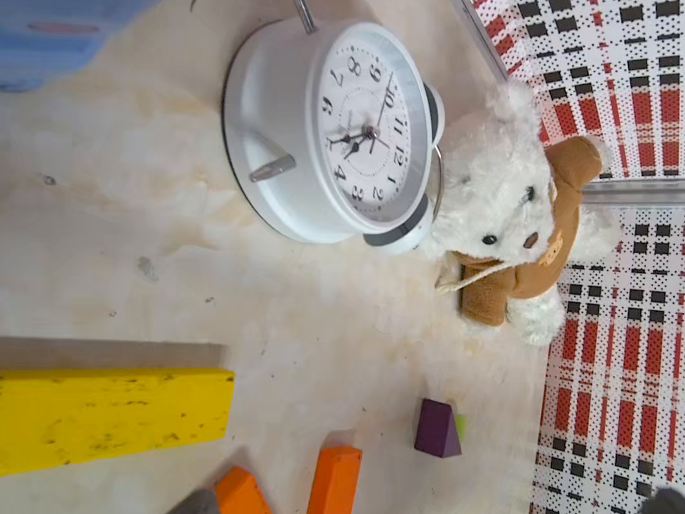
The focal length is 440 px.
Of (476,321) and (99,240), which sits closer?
(99,240)

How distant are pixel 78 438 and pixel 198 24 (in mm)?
165

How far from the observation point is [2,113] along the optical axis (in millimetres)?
170

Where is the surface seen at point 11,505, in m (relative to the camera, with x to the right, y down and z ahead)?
(-0.111, 0.081, 0.177)

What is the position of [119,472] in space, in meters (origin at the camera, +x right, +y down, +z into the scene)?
(-0.089, 0.084, 0.202)

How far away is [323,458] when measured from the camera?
0.941ft

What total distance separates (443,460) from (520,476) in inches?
10.73

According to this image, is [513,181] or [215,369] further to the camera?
[513,181]

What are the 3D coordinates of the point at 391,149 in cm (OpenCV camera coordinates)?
(3.1, -5.9, 25.7)

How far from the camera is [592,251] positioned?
18.40 inches

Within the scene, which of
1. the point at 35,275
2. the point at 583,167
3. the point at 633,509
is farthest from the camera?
the point at 633,509

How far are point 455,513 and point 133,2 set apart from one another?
484 mm

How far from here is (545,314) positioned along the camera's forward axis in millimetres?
469

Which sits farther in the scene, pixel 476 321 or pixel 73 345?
pixel 476 321

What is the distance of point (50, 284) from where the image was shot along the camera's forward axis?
0.594ft

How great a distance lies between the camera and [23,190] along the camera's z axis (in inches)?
6.88

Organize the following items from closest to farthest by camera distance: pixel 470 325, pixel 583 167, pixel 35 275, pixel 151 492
pixel 35 275
pixel 151 492
pixel 583 167
pixel 470 325

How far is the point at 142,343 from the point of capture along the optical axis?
205 millimetres

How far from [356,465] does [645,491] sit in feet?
1.893

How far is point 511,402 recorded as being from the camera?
56.2 cm

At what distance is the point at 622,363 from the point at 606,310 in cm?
8.7

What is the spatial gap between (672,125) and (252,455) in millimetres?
631

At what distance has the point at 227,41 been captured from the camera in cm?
22.7
